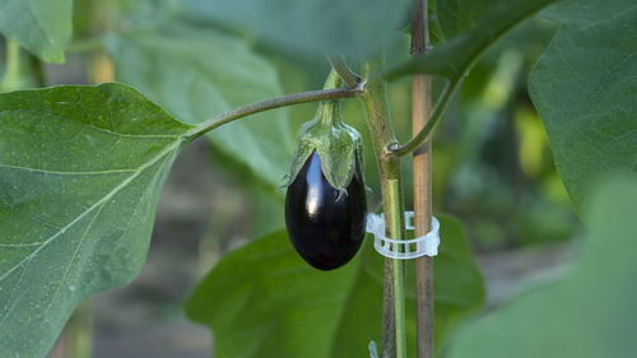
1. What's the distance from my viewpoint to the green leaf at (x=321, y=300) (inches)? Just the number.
26.3
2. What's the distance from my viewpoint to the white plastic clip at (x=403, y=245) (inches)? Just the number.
20.4
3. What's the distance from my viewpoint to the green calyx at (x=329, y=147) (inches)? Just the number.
19.9
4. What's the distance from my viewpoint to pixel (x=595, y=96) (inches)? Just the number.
19.8
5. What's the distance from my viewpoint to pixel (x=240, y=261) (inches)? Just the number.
25.8
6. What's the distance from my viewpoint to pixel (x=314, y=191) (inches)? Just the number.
19.9
